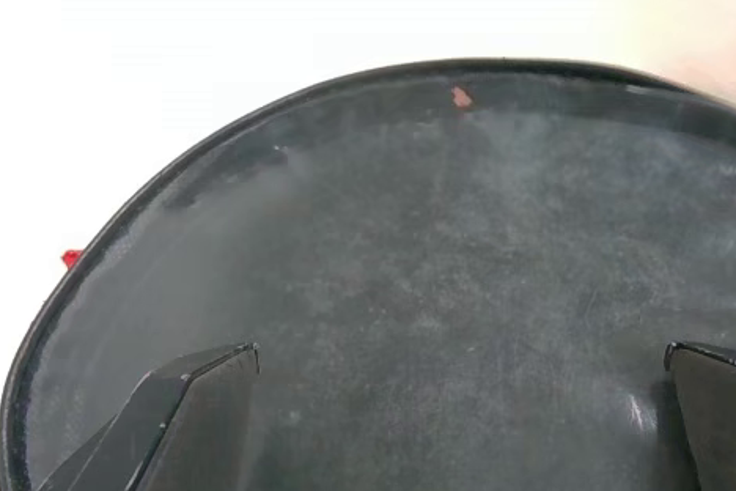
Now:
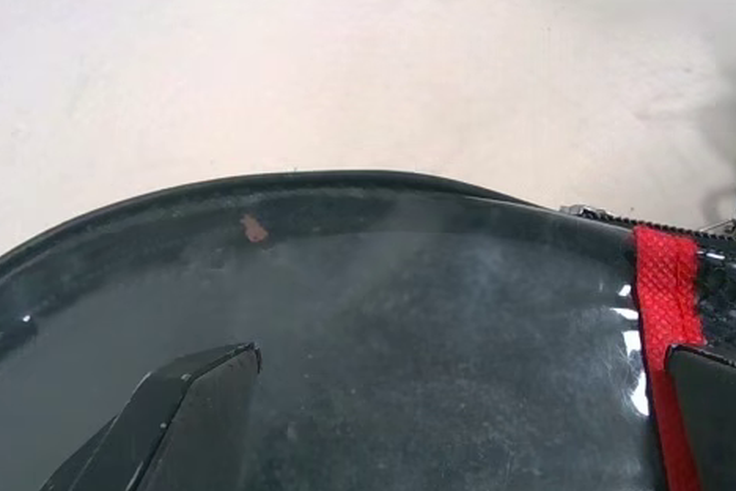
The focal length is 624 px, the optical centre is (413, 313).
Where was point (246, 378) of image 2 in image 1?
on the gripper
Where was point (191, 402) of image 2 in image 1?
on the gripper
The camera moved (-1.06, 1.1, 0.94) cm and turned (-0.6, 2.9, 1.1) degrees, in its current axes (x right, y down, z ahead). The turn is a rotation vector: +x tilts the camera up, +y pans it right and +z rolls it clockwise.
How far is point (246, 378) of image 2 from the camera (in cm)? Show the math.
In image 1: it moves with the camera, so can't triangulate
Estimated depth ≈ 10.4 cm
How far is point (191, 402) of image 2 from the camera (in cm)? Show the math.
In image 1: it moves with the camera, so can't triangulate
Estimated depth ≈ 7.6 cm
